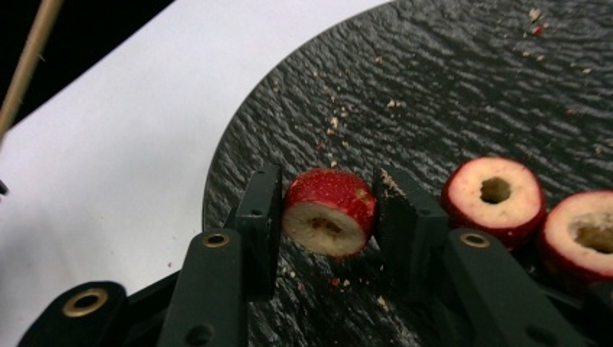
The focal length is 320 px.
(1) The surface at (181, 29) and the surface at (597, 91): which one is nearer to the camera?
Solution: the surface at (597, 91)
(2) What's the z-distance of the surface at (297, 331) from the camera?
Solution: 10.7 centimeters
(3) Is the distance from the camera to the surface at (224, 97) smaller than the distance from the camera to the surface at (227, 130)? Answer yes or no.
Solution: no
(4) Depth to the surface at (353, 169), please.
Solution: 14.7 centimeters
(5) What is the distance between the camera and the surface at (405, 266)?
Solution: 7.7 centimeters
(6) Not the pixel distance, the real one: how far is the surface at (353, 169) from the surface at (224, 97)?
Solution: 13.8 centimeters
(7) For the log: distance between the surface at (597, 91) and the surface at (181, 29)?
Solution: 36.9 centimeters
